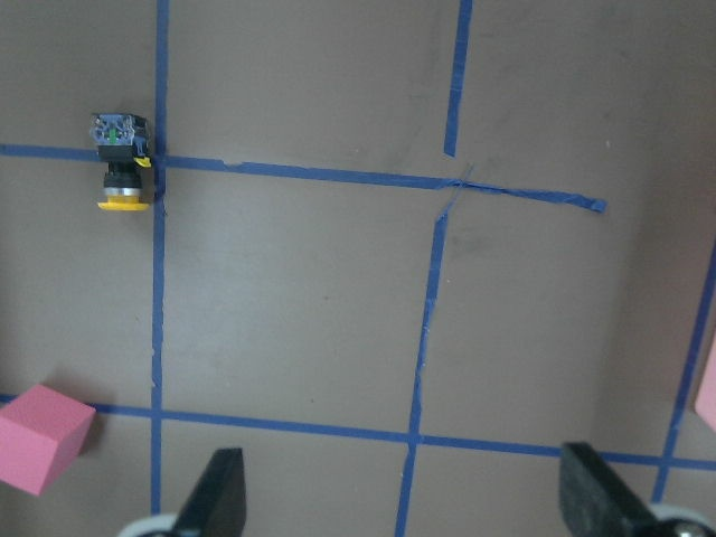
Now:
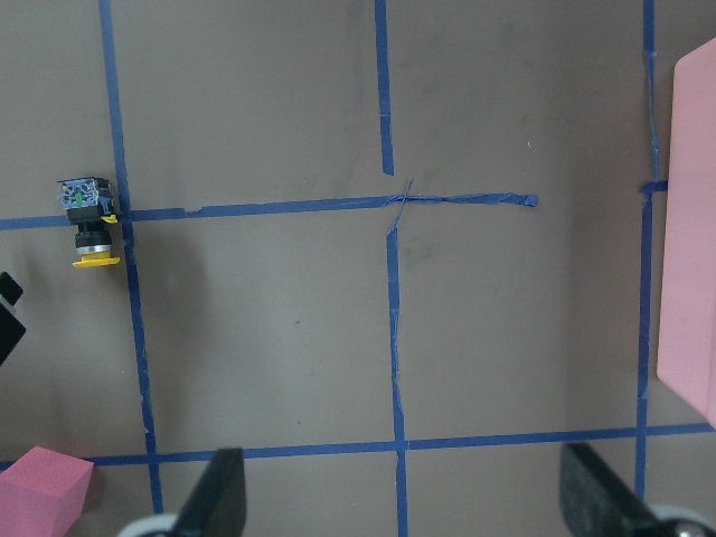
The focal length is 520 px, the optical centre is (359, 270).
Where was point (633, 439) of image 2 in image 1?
[656, 468]
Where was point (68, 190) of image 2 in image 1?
[102, 125]
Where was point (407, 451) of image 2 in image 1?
[419, 445]
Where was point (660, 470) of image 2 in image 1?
[677, 503]
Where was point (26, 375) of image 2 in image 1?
[37, 311]
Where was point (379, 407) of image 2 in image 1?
[398, 398]
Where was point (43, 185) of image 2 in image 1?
[75, 113]
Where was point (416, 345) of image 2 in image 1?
[447, 340]
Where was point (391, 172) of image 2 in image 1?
[451, 153]
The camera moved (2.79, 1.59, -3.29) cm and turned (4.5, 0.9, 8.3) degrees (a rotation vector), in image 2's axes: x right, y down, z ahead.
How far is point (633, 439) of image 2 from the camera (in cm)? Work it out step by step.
Same point in image 1: (656, 468)
Lens distortion: small
With the camera's turn undone = (656, 468) rotated by (-4.5, -0.9, -8.3) degrees = (683, 468)
Disparity in x = 683 − 633 = 50 px
Pixels from centre = 683 − 359 = 324 px
Depth = (focal length × move right − pixels from centre × move ahead) ÷ disparity = (520 × 2.79 − 324 × (-3.29)) ÷ 50 = (1450.8 − (-1065.96)) ÷ 50 = 2516.76 ÷ 50 = 50.3 cm
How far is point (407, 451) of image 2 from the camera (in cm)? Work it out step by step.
Same point in image 1: (419, 445)
Lens distortion: small
With the camera's turn undone = (419, 445) rotated by (-4.5, -0.9, -8.3) degrees = (441, 481)
Disparity in x = 441 − 407 = 34 px
Pixels from centre = 441 − 359 = 82 px
Depth = (focal length × move right − pixels from centre × move ahead) ÷ disparity = (520 × 2.79 − 82 × (-3.29)) ÷ 34 = (1450.8 − (-269.78)) ÷ 34 = 1720.58 ÷ 34 = 50.6 cm
